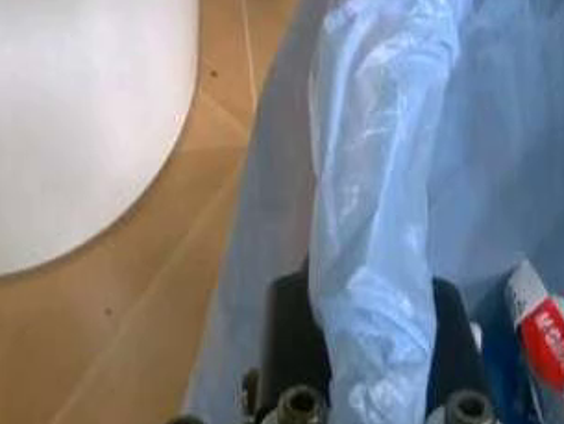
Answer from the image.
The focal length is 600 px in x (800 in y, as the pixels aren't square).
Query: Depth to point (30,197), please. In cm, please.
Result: 41.1 centimeters
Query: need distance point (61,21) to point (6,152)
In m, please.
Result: 0.081 meters
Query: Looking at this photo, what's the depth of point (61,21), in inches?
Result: 13.1 inches
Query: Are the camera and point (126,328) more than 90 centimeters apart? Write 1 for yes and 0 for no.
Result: 0
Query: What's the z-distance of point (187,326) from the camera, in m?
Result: 0.469 meters
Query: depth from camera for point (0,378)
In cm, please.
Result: 44.3 centimeters
